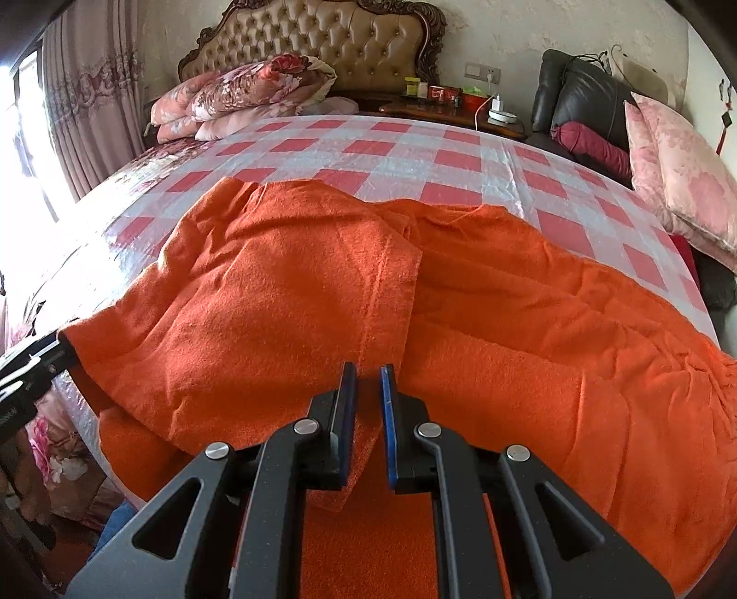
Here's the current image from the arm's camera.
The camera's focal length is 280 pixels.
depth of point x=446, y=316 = 14.8 cm
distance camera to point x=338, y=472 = 6.5 cm
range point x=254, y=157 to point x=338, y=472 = 39.9 cm
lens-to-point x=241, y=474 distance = 6.2 cm
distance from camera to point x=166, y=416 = 10.6 cm
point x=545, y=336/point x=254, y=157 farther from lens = point x=254, y=157
